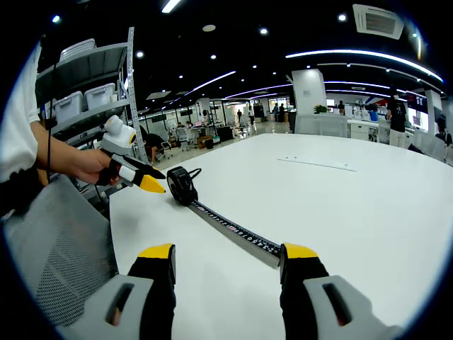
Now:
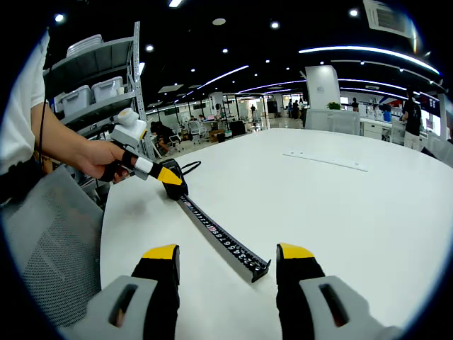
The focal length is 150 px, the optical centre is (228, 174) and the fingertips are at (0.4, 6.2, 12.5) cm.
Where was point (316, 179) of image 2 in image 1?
[310, 180]
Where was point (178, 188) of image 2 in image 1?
[188, 194]
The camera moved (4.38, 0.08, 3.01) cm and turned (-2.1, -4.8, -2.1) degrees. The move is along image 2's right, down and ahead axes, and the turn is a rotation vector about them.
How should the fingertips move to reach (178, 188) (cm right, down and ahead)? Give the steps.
Match in image 1: (188, 194)
Lens distortion: small
Without the rotation = (188, 194) rotated by (2.1, 4.8, 2.1) degrees = (201, 187)
Shift in x = 201 − 178 = 23 px
Pixels from centre = 201 − 228 = -27 px
Depth = (focal length × move right − pixels from centre × move ahead) / shift = (150 × 4.38 − (-27) × 3.01) / 23 = (657 − (-81.27)) / 23 = 738.27 / 23 = 32.1 cm
Right of the camera ≈ -11.2 cm
Down from the camera ≈ 2.9 cm
Offset = (right, down, depth) − fingertips = (-11.2, 2.9, 32.1) − (0.4, 6.2, 12.5) = (-11.6, -3.3, 19.6) cm
Would the fingertips close on that exact spot? no
